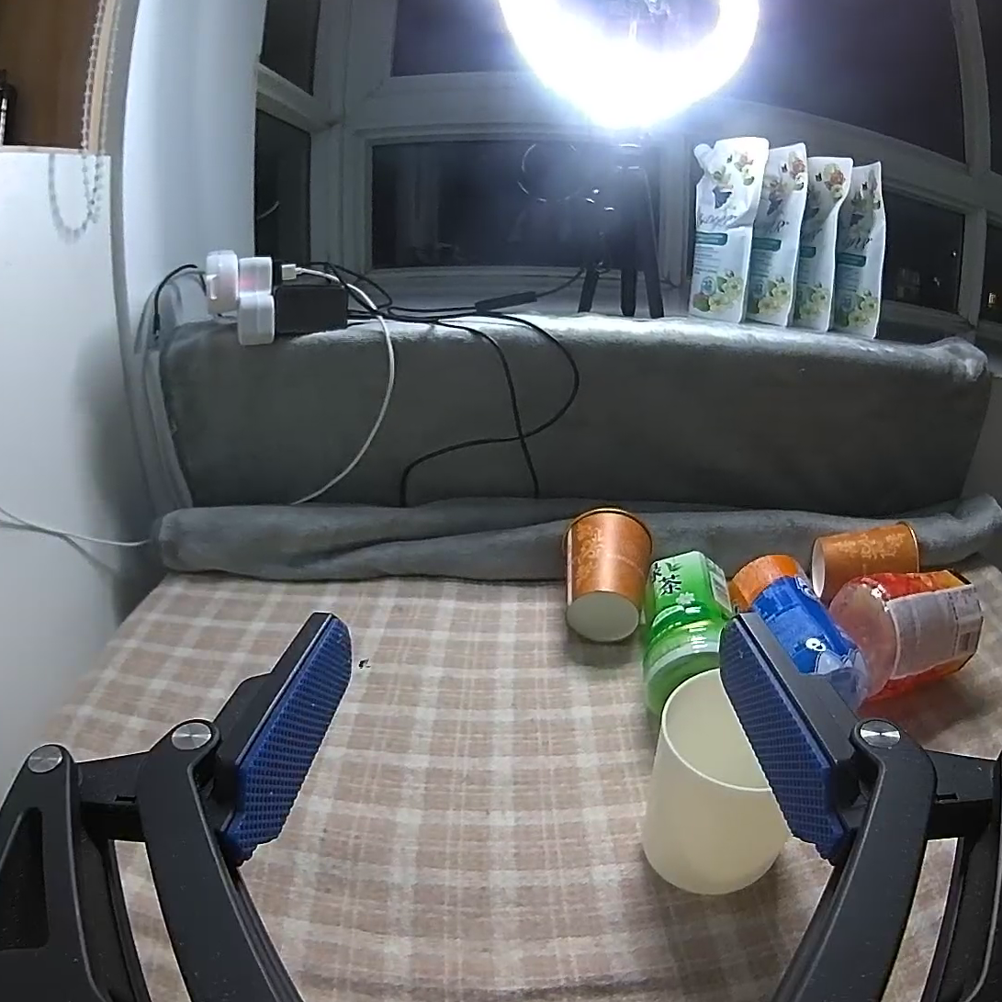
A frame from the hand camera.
Q1. Find the true width of the orange cup located at [610, 547]. Use inches. Number only.
A1. 2.3

Q2. What's the distance between the orange cup located at [610, 547] and the cream paper cup located at [712, 821] (inches)? Number only.
A2. 9.4

Q3. Which one is more in the foreground, the orange cup located at [610, 547] or the cream paper cup located at [712, 821]?
A3. cream paper cup

